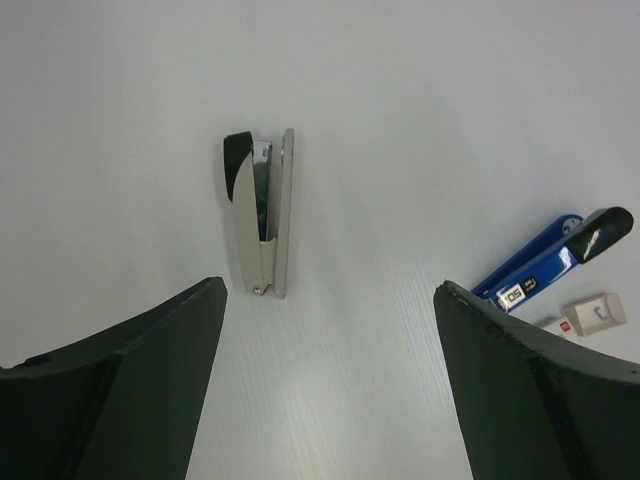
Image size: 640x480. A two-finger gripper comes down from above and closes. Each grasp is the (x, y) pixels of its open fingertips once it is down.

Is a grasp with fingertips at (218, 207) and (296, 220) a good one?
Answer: Yes

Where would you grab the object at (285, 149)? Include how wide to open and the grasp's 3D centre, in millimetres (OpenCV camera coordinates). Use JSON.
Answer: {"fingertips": [[217, 210], [300, 216]], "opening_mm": 75, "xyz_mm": [-60, -25, 356]}

